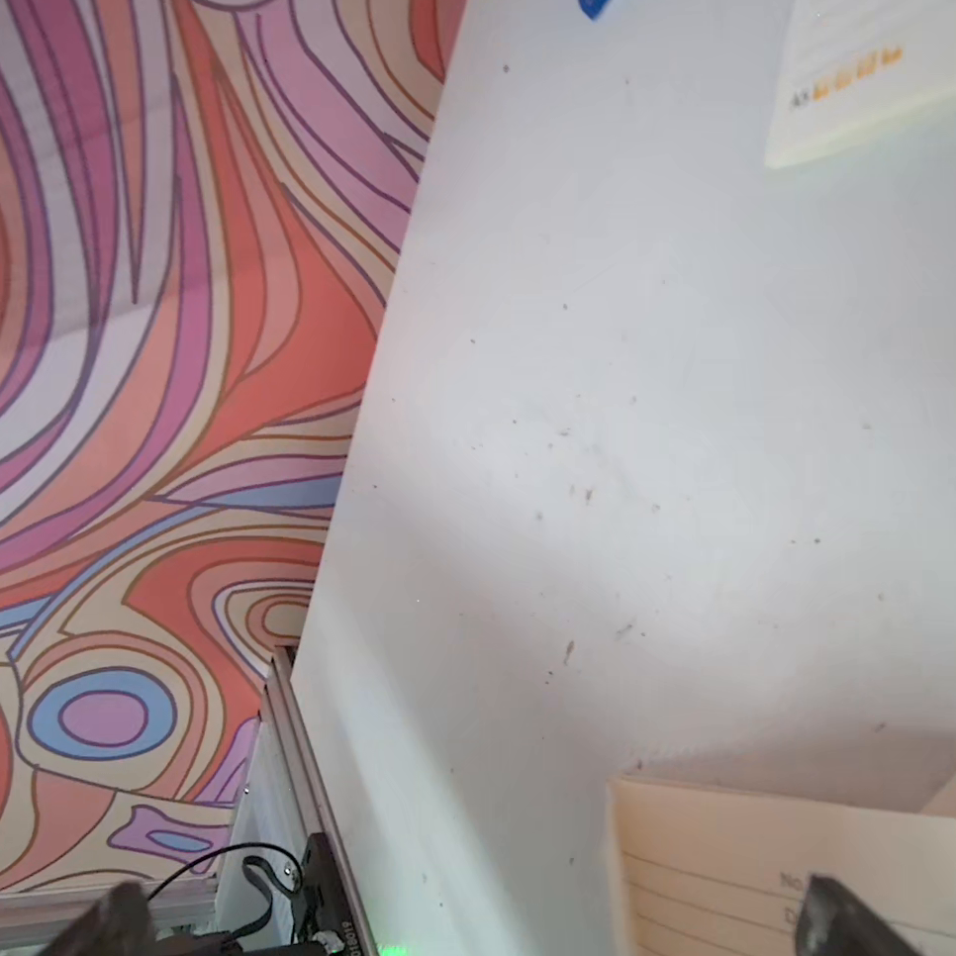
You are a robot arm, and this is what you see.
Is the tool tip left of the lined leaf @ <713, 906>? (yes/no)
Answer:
yes
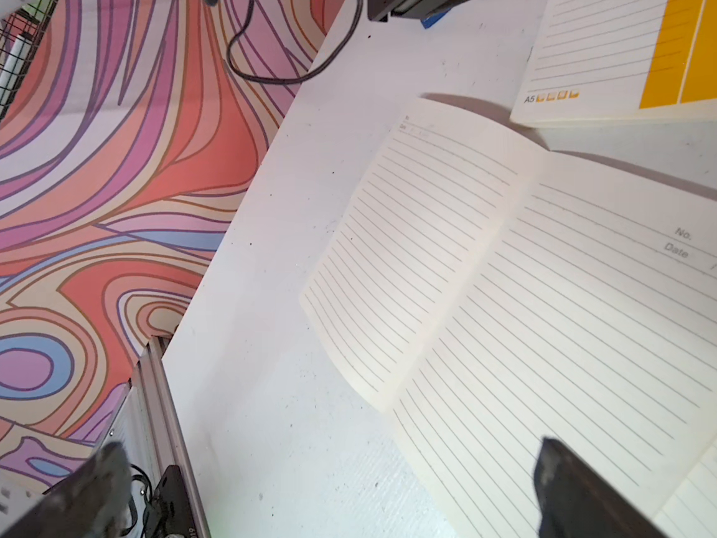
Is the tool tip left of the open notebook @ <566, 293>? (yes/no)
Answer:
yes
